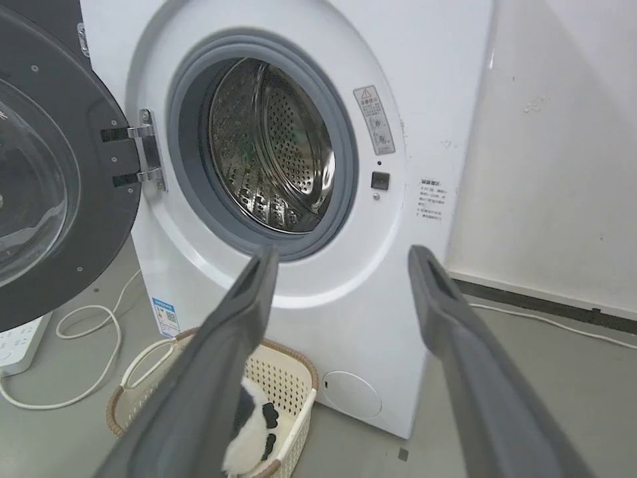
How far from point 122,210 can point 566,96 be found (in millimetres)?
922

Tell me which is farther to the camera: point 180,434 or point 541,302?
point 541,302

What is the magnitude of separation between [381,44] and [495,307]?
2.753 feet

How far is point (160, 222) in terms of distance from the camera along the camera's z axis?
2.041 ft

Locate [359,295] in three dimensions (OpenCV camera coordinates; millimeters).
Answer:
(59, 82, 472)

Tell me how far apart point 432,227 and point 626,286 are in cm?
75.9

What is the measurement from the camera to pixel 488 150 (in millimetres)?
784

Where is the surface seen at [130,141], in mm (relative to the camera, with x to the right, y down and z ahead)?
(-305, -159, 535)

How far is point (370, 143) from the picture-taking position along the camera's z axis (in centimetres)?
39.3

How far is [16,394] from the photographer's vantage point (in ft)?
2.261

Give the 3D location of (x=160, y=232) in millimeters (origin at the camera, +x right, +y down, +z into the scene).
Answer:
(-301, -13, 631)

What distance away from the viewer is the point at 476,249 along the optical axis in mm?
897

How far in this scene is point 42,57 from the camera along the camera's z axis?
0.424m

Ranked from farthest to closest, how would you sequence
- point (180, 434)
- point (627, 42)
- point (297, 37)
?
1. point (627, 42)
2. point (297, 37)
3. point (180, 434)

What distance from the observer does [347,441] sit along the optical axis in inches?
23.34

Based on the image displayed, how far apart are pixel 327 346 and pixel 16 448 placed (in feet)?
1.960

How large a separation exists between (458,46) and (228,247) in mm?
459

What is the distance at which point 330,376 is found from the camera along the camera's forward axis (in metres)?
0.577

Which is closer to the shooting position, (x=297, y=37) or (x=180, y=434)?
(x=180, y=434)

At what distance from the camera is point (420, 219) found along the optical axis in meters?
0.383

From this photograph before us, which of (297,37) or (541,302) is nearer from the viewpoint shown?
(297,37)

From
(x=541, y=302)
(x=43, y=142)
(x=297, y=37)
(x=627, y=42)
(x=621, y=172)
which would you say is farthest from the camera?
(x=541, y=302)

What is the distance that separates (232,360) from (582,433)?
31.76 inches
